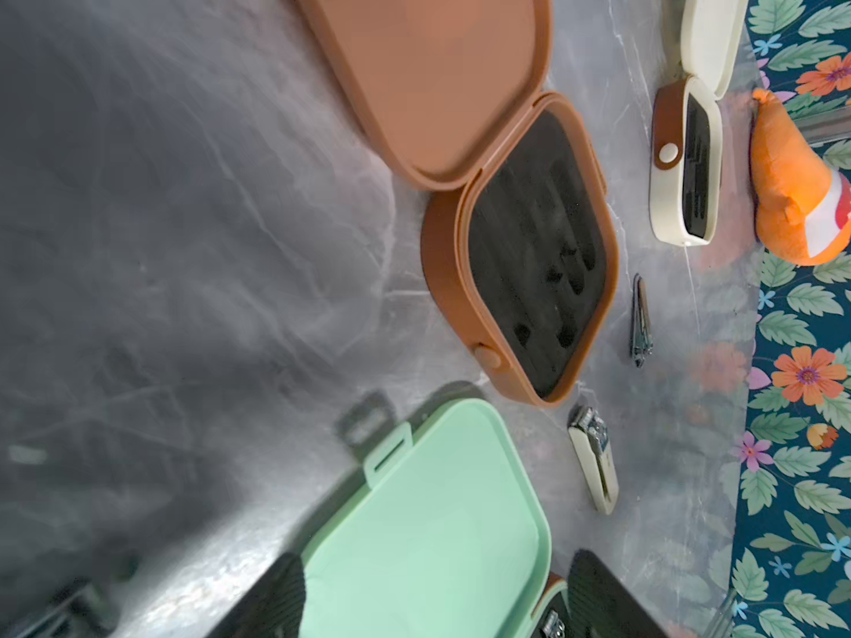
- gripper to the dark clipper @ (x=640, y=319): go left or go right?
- My answer: right.
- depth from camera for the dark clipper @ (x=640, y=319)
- I'd estimate 0.284 metres.
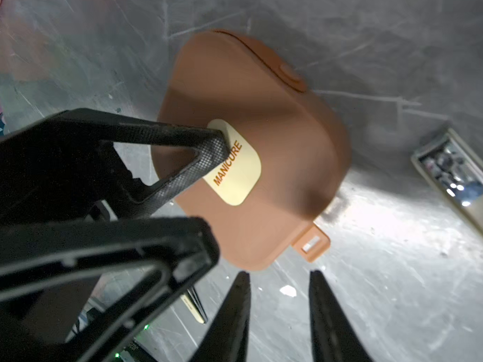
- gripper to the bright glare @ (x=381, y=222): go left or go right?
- My answer: right.
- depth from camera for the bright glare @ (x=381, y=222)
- I'd estimate 0.123 metres.
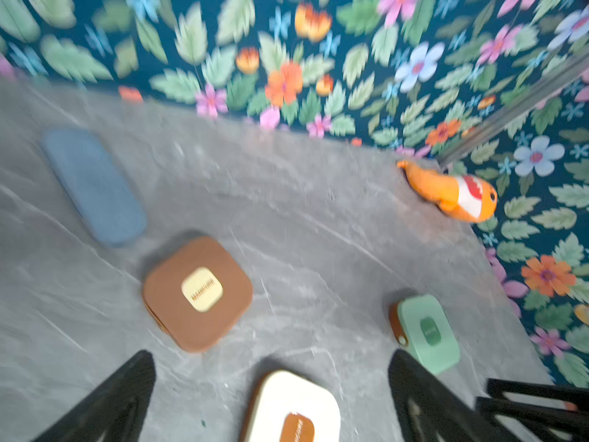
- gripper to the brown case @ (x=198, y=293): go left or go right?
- My answer: left.
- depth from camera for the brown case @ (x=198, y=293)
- I'd estimate 0.289 metres.
